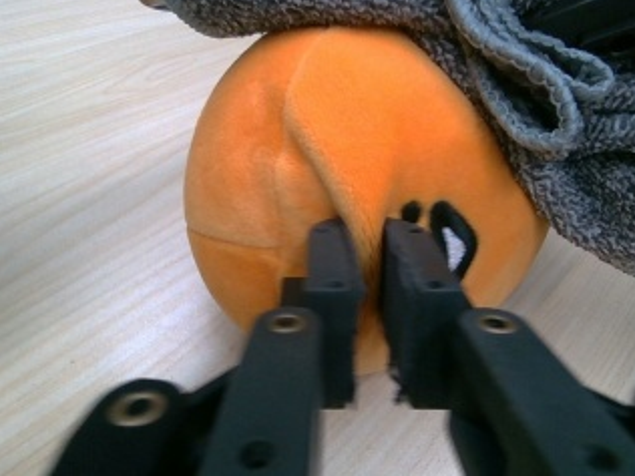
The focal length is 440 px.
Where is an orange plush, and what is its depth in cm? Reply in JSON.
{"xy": [344, 133], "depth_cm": 9.2}
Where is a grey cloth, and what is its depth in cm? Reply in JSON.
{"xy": [619, 135], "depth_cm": 11.8}
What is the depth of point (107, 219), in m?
0.195
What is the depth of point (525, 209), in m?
0.123
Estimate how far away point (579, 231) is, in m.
0.132
